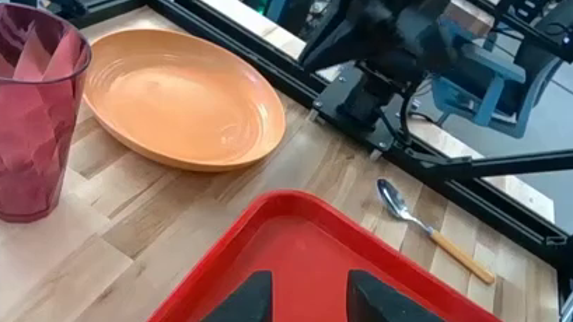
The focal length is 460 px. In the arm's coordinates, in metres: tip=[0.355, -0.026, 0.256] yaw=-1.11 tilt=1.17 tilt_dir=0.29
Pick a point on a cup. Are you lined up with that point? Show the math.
Cup: at (16, 55)
Where the gripper would land if lowered vertically: below the image
Error right in the image ≈ -0.166 m
Error up in the image ≈ 0.255 m
Image right, in the arm's axes = (cos(yaw), sin(yaw)) = (cos(-1.11), sin(-1.11)) = (0.445, -0.896)
Image up, in the arm's axes = (-sin(yaw), cos(yaw)) = (0.896, 0.445)
Move = error right × image right + error up × image up = -0.166 × (0.445, -0.896) + 0.255 × (0.896, 0.445) = (0.155, 0.262) m
Target = tip + move = (0.355, -0.026) + (0.155, 0.262) = (0.510, 0.236) m
Length of the move = √(0.155² + 0.262²) = 0.304 m
Lined up (within 0.02 m)? 0.304 ≥ 0.02, so no
